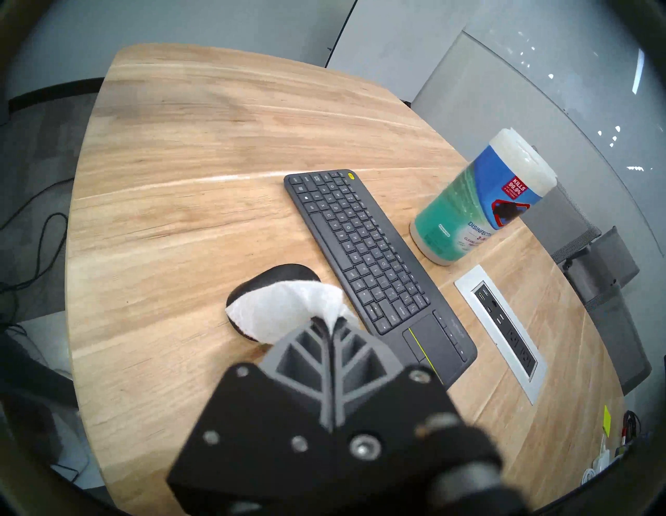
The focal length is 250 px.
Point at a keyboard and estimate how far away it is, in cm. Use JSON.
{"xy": [398, 303], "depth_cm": 31.3}
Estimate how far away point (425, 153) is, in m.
0.71
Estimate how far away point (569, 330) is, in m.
0.54
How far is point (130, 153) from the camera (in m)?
0.28
